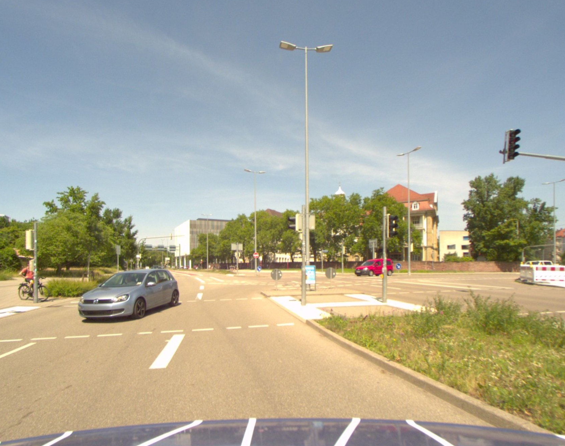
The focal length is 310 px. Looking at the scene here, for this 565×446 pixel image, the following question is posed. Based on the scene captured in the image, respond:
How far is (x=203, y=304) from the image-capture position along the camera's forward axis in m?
12.1

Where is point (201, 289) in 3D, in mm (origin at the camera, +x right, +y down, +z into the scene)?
(-5462, 4424, 19558)

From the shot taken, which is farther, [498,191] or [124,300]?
[498,191]

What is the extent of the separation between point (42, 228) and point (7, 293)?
1980cm

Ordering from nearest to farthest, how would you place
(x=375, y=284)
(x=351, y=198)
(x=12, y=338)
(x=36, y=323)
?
1. (x=12, y=338)
2. (x=36, y=323)
3. (x=375, y=284)
4. (x=351, y=198)

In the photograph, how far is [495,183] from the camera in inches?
3144

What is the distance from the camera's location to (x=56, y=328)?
25.5ft

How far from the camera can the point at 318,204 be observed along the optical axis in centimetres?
7862

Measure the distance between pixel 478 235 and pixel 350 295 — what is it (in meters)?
75.9

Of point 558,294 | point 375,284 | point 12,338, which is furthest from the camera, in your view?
point 375,284

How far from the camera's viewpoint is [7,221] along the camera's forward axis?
7159 centimetres

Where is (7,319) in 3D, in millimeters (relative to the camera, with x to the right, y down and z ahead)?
(-9248, 3188, 9064)

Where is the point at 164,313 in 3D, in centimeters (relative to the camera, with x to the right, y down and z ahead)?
(-417, 315, 1005)

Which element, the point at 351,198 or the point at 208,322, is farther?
the point at 351,198

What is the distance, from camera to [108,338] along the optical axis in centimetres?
663

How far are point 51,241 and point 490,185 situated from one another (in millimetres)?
86905

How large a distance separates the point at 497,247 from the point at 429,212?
1660 centimetres

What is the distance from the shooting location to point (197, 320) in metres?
8.69

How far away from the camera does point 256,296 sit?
15.0 m

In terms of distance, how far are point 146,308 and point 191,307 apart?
2713 millimetres

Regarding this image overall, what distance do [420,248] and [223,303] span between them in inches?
2653

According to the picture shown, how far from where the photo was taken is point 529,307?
1095 centimetres
